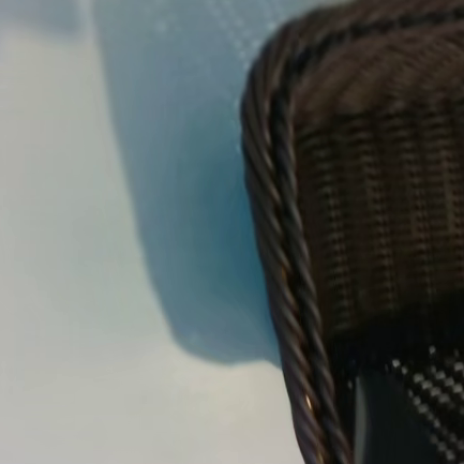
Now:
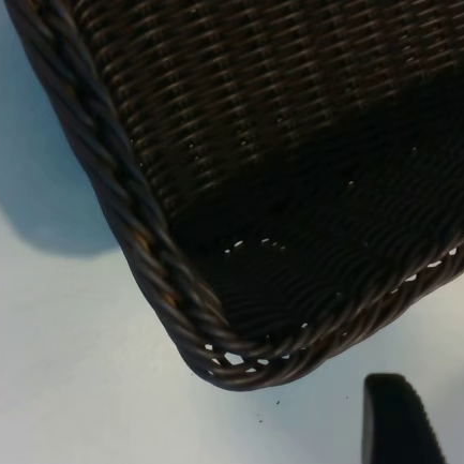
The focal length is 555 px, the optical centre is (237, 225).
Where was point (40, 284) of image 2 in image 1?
[185, 418]
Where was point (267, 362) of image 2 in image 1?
out of view
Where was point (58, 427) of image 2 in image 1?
out of view
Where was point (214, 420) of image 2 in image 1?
out of view
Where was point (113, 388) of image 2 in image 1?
out of view
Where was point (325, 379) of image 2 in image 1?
out of view
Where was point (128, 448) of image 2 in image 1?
out of view
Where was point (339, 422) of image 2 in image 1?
out of view
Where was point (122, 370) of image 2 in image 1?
out of view
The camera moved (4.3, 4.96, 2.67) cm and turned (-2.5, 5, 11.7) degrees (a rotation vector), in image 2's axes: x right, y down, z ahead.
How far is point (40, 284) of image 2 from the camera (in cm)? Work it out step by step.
Match in image 1: (185, 418)
Lens distortion: small
Without the rotation = (185, 418) rotated by (2.5, -5, -11.7) degrees = (175, 404)
Parallax in x = 175 - 40 = 135 px
Pixels from centre = 175 - 237 = -62 px
Depth = (focal length · move right - pixels from centre · move ahead) / parallax = (555 · 4.3 - (-62) · 2.67) / 135 = (2386.5 - (-165.54)) / 135 = 2552.04 / 135 = 18.9 cm
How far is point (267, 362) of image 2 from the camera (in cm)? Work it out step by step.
Match in image 1: out of view, so can't triangulate
Depth by eye ≈ 15.1 cm
